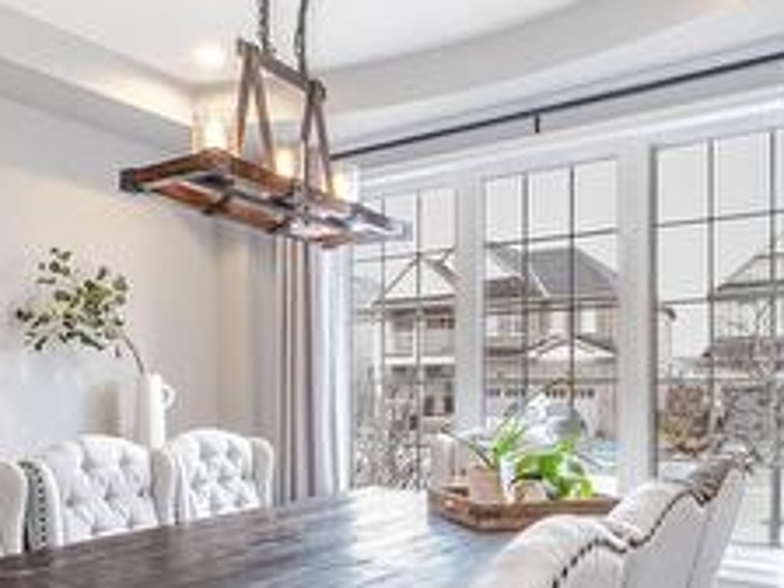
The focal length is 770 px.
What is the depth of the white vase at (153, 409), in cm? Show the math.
Edges: (155, 372), (152, 447)
Actual size ~ 35.1 cm
Size in pixels = sqrt((155 - 152)**2 + (447 - 372)**2) = 75 px
Distance = focal length * actual size / size in pixels = 770 * 35.1 / 75 = 360.4 cm
